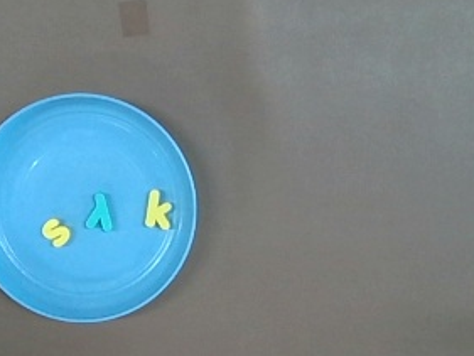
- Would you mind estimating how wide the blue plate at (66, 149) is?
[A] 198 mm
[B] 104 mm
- A
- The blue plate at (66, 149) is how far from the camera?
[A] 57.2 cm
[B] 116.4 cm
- A
